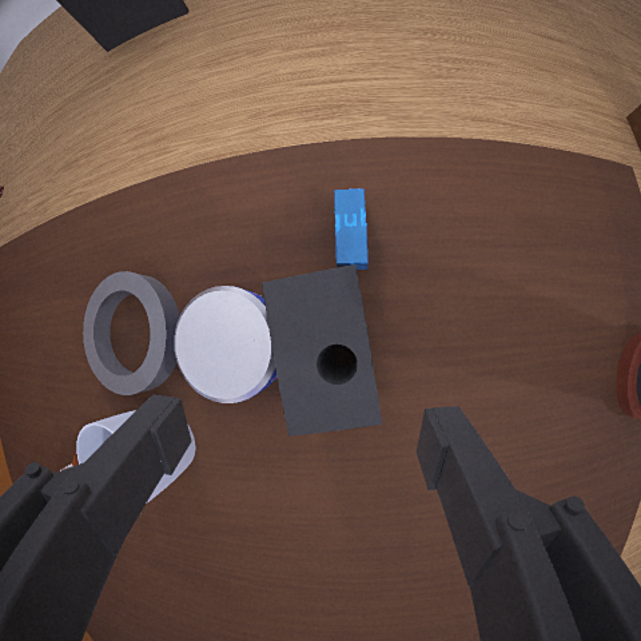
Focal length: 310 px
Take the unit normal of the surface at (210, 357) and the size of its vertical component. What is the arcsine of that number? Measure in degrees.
90 degrees.
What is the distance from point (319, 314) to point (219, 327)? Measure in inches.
3 in.
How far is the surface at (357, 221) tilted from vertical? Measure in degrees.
90 degrees.
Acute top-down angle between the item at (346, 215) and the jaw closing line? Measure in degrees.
87 degrees.
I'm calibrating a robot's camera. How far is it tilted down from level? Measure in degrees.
82 degrees.
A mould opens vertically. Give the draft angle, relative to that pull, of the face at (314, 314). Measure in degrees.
90 degrees.
